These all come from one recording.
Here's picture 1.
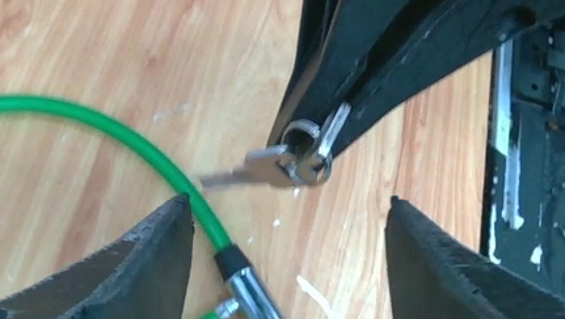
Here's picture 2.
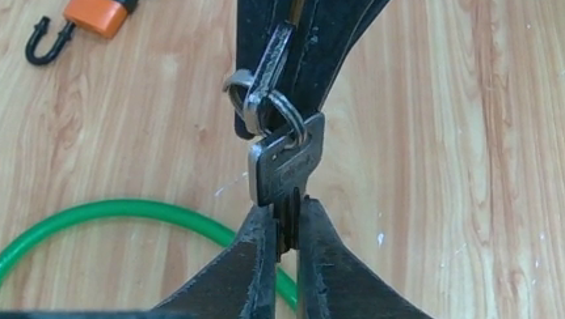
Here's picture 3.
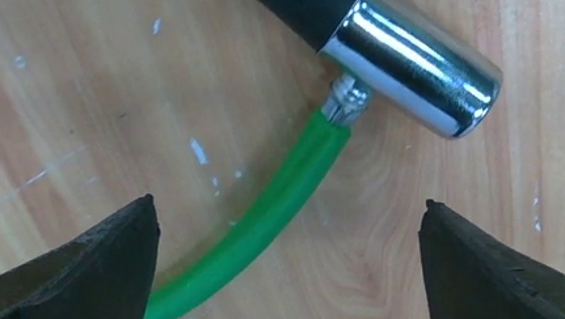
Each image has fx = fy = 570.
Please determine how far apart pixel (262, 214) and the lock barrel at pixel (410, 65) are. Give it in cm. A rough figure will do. 6
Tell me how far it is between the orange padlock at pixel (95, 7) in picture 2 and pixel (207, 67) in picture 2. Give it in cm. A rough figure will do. 10
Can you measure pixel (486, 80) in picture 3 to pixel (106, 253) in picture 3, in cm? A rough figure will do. 9
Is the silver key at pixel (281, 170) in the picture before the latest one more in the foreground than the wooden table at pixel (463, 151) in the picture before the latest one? yes
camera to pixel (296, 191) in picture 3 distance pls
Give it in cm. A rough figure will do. 16
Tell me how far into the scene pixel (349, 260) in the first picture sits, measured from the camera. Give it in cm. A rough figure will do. 38
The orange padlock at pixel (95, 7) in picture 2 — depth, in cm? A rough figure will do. 43
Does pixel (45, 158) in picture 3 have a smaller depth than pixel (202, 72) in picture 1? yes
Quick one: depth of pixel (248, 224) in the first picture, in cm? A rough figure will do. 38
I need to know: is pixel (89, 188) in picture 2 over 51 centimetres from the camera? no
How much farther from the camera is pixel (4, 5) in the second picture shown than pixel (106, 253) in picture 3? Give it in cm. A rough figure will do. 36
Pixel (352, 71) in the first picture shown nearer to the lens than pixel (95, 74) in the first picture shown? yes
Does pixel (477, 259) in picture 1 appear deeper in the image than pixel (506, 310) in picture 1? yes
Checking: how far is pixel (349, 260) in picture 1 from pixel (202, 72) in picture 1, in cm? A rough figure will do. 17
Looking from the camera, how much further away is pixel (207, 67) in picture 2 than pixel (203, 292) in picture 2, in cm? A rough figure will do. 33
